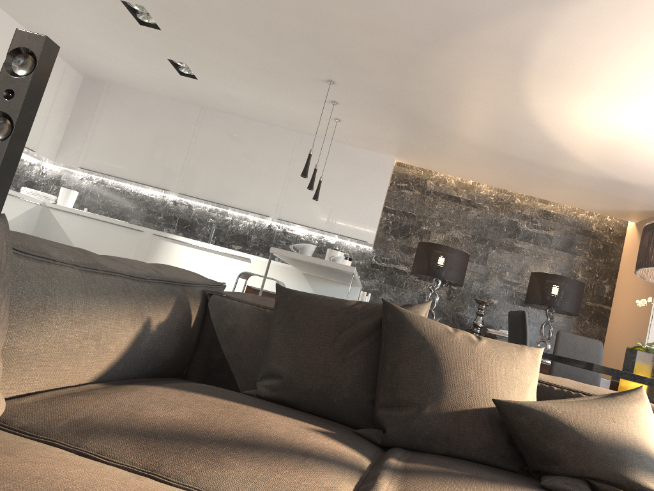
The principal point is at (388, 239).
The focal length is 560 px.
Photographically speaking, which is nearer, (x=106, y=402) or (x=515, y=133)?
(x=106, y=402)

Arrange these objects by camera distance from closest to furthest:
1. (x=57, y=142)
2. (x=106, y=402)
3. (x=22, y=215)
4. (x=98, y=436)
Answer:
1. (x=98, y=436)
2. (x=106, y=402)
3. (x=22, y=215)
4. (x=57, y=142)

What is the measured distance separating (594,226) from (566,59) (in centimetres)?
368

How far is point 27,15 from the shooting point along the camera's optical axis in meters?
4.97

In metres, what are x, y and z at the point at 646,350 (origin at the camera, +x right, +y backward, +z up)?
(1.57, -3.43, -0.68)

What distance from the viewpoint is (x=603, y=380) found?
577cm

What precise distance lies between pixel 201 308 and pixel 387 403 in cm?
72

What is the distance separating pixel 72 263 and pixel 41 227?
17.8 ft

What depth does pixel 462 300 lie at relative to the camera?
257 inches

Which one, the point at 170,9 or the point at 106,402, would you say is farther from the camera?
the point at 170,9

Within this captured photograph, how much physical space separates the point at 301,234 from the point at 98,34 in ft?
9.28

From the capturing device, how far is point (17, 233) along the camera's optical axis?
3.95 ft

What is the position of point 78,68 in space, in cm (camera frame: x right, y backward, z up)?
(-339, -615, 187)

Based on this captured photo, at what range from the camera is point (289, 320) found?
1.59 meters

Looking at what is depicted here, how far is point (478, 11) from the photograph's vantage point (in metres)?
3.16

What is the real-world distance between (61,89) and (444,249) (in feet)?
14.7

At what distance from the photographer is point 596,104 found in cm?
389

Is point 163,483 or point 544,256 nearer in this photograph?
point 163,483

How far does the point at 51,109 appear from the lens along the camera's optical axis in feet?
19.6

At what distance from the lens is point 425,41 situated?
12.0 ft

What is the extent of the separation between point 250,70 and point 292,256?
1944 mm

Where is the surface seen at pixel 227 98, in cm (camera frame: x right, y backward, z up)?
(-168, -586, 147)

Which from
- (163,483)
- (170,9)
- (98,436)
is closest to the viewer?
(163,483)
